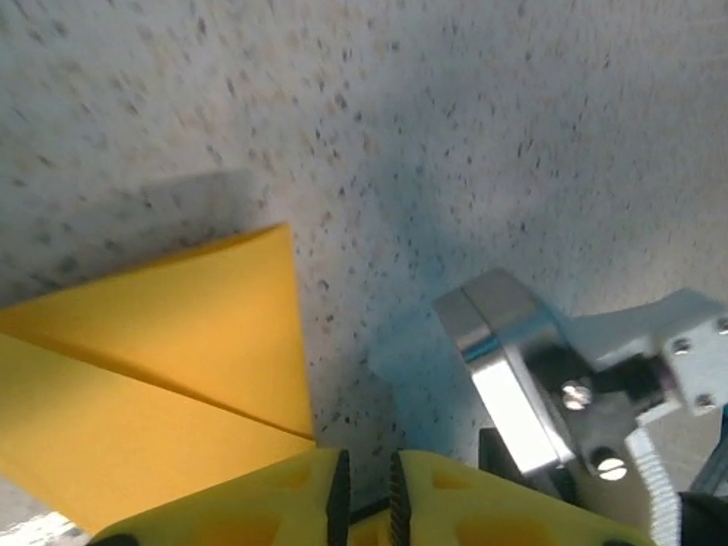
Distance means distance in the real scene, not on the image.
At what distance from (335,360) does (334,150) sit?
63 millimetres

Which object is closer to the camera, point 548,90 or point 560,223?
point 548,90

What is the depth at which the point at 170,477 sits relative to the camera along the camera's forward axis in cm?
13.1

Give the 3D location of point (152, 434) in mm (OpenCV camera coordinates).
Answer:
(-47, 36, 126)

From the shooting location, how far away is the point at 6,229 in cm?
10.6

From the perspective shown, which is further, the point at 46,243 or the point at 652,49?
the point at 652,49

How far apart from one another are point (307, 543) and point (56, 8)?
0.105m

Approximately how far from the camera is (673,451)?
1.499 ft

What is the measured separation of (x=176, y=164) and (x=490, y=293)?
0.082m

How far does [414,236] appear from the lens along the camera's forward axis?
0.625ft

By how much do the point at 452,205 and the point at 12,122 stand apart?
138 millimetres

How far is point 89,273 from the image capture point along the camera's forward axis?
118mm

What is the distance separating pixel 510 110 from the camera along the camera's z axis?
8.69 inches

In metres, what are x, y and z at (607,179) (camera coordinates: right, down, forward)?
(0.126, -0.048, 0.292)

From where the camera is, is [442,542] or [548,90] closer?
[442,542]

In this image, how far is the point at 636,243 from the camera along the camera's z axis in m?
0.336

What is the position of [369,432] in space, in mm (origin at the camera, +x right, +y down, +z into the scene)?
(2, 53, 189)

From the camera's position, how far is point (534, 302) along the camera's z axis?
133mm

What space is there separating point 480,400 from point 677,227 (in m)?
0.239

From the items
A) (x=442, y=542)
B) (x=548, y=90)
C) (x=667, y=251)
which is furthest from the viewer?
(x=667, y=251)

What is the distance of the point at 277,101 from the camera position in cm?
14.5

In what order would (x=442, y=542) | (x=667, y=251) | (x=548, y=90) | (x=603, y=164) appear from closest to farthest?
(x=442, y=542)
(x=548, y=90)
(x=603, y=164)
(x=667, y=251)

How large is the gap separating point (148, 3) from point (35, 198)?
0.154 feet
